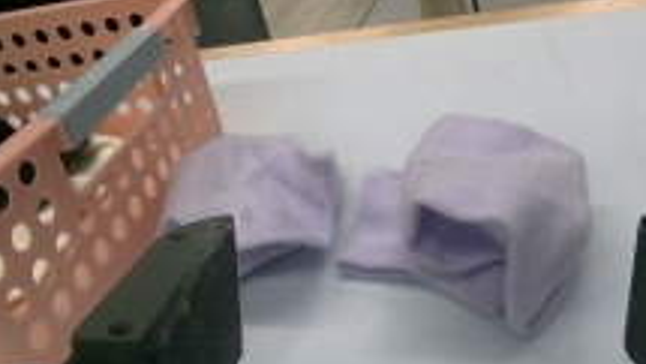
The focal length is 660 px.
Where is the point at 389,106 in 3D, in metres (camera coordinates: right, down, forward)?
(0.037, -0.041, 0.361)

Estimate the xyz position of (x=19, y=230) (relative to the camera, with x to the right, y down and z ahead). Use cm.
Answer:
(-10.4, 1.7, 23.4)

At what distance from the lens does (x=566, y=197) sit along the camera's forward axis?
0.661 feet

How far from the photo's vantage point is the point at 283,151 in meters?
0.29

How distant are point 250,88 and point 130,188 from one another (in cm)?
15.9

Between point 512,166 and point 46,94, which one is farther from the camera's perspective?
point 46,94

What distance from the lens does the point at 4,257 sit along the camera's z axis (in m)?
0.22

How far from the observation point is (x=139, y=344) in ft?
0.22

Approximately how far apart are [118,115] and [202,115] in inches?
2.59

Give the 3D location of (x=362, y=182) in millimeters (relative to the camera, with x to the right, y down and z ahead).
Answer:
(19, 0, 306)

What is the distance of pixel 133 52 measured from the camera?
27.4 cm

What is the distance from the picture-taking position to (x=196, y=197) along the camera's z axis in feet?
0.94

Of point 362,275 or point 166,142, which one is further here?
point 166,142

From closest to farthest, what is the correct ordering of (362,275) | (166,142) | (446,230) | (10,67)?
(446,230) < (362,275) < (166,142) < (10,67)

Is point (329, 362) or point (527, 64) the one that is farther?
point (527, 64)

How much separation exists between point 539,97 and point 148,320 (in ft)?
0.95

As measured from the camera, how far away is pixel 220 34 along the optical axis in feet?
6.48

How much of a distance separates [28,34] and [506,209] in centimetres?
30.5

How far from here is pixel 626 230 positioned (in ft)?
0.75

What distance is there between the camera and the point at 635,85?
0.31 metres

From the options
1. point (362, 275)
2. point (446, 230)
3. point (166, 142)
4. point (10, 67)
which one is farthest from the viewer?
point (10, 67)

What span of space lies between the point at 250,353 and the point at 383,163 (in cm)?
12.1

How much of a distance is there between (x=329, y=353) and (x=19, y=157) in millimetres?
117
